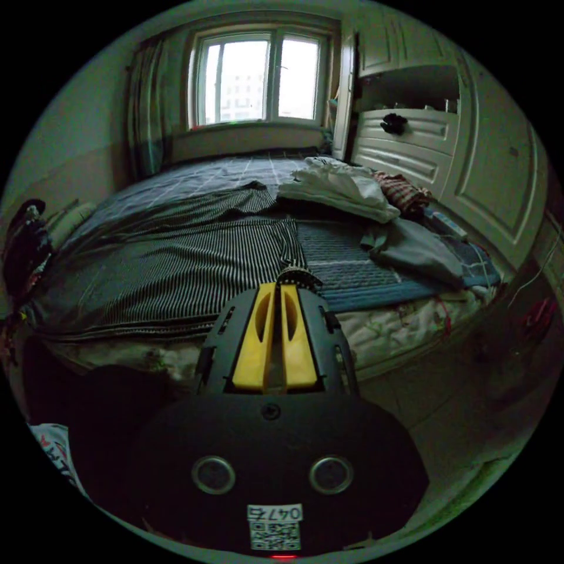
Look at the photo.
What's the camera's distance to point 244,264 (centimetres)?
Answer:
54.7 centimetres.
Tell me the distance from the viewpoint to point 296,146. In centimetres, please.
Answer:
271.2 centimetres.
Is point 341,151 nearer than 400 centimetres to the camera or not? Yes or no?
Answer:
Yes.
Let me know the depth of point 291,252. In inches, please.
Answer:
24.3 inches.
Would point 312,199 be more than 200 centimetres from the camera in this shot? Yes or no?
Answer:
No.
